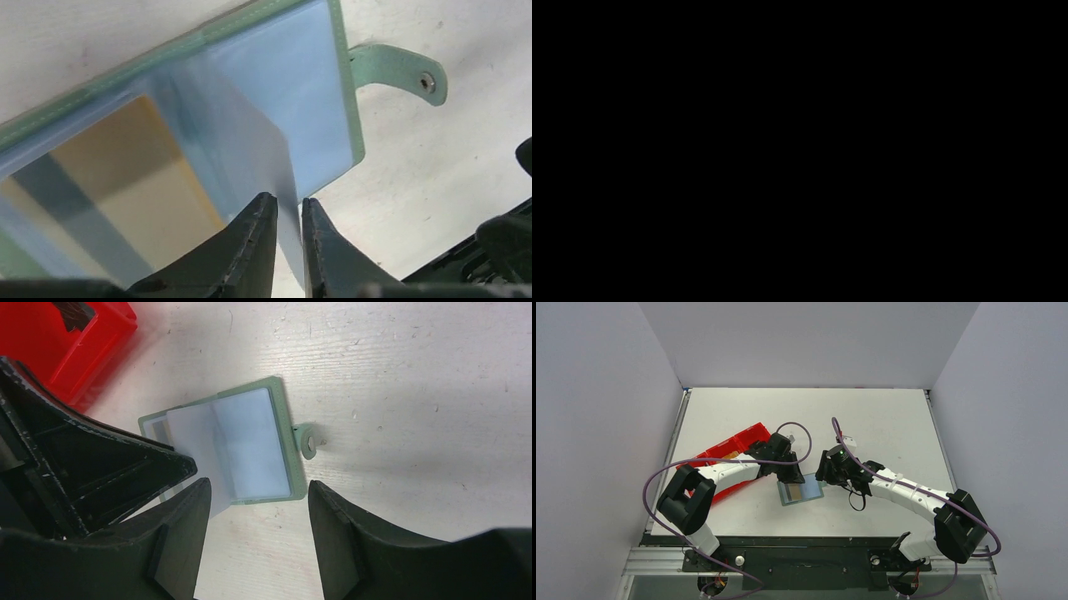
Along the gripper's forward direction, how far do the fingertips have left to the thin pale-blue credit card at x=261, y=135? approx. 0.021 m
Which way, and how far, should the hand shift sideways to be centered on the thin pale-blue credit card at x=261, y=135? 0.010 m left
